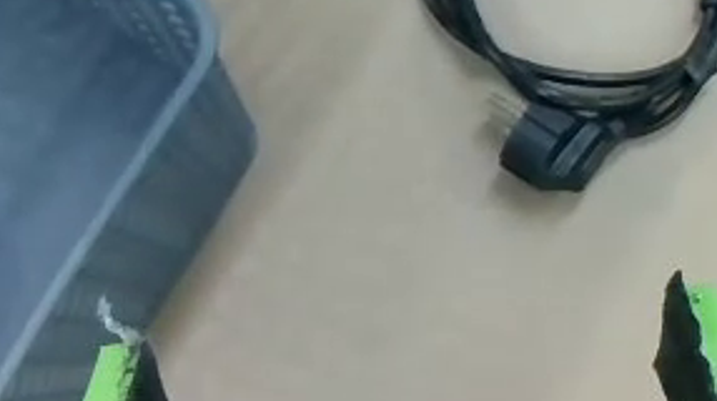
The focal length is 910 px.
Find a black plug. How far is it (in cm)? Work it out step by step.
Pixel: (557, 149)
Edges: (507, 138), (599, 162)
Apparent size = sqrt((599 - 507)^2 + (162 - 138)^2) = 95 px
Actual size ≈ 4.0 cm
Distance = focal length * actual size / apparent size = 910 * 4.0 / 95 = 38.3 cm
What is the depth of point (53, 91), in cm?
40.5
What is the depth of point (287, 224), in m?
0.391
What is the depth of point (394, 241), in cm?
38.8
